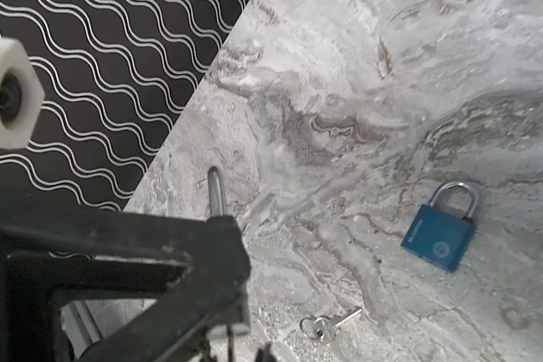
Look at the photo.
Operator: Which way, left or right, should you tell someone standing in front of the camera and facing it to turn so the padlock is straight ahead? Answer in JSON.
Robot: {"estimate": "left"}
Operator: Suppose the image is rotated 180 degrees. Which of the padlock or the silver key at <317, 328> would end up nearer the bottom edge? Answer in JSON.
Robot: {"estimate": "the padlock"}
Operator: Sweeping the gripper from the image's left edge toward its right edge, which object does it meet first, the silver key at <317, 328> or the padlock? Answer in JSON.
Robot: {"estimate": "the silver key"}
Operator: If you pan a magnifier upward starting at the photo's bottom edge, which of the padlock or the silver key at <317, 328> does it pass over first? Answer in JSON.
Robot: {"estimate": "the silver key"}
